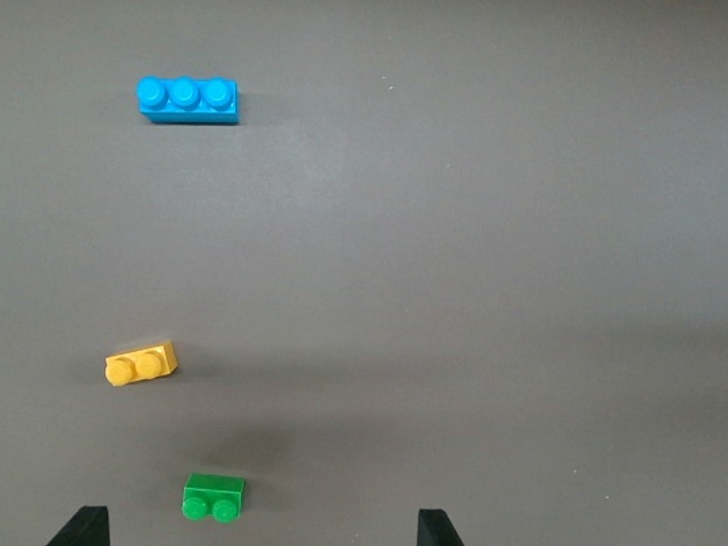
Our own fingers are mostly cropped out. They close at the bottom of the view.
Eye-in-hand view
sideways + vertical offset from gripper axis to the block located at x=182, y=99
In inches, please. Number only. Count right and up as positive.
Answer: -4.1, 9.7
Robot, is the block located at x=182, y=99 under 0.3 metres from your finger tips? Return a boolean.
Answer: False
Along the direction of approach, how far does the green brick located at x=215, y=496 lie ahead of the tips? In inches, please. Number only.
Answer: 15.2
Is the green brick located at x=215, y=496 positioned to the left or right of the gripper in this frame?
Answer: left
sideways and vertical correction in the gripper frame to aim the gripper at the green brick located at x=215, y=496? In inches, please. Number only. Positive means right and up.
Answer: -3.2, -6.3
